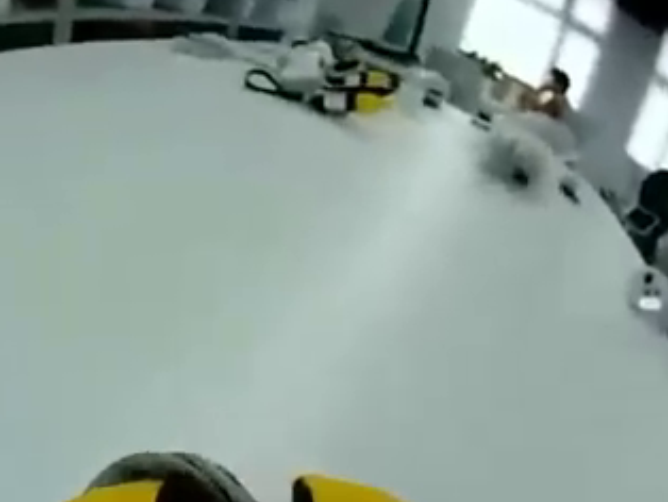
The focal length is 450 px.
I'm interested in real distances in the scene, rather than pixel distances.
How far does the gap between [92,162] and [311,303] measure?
0.215 m

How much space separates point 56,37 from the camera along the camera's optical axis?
5.299 feet

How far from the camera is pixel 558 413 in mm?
257

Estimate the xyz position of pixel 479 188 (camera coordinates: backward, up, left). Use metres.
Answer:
(-0.631, 0.091, -0.215)

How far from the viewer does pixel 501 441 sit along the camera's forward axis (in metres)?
0.219

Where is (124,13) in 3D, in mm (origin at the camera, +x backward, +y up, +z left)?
(-2081, 1368, 1087)

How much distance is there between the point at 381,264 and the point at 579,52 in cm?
554.4

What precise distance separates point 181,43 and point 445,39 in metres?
4.999

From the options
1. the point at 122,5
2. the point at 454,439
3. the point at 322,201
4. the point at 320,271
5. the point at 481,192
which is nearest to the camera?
the point at 454,439

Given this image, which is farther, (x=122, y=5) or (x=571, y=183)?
(x=122, y=5)

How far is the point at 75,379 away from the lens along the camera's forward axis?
158 mm

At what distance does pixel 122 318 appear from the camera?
0.198 metres

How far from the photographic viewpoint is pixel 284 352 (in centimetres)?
22.0

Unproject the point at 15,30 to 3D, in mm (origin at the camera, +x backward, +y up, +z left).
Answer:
(-1827, 1295, 1666)

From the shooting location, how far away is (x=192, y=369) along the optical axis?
189 millimetres

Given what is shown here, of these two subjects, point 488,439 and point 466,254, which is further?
point 466,254

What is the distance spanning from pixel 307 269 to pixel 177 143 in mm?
207

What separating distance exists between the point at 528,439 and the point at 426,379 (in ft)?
0.242

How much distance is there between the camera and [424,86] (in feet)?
3.732

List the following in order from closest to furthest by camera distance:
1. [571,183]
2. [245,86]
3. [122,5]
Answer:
[245,86], [571,183], [122,5]

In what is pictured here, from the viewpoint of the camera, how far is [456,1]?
4796 millimetres

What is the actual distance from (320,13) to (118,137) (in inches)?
204.49

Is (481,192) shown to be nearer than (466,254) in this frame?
No
